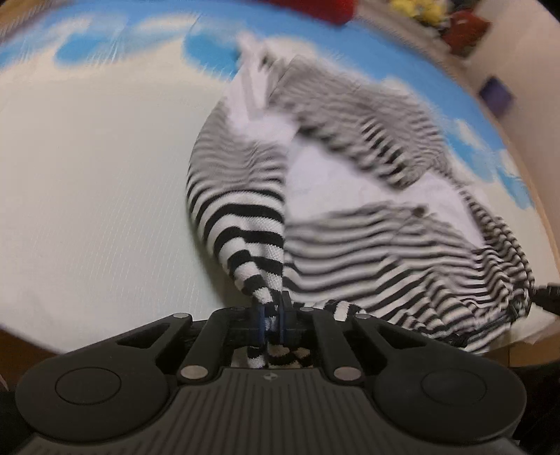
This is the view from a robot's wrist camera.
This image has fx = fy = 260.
How far away does pixel (207, 348) sit from the point where this was shot in inches? Roughly is fine.
3 in
How far away does pixel (382, 335) sit from the point where this was shot in inches? Roughly is fine.
3 in
How far away does pixel (193, 207) sit from the point where this was shot in inches? Roughly is fine.
8 in
How far away does pixel (158, 194) sit from the point where this was shot in inches? Roughly is fine.
8 in
How far away does pixel (111, 362) sit from the point where this was shot in inches? Roughly is fine.
2 in
How far away does pixel (114, 109) sit from the point where this was shot in inches? Roughly is fine.
9 in
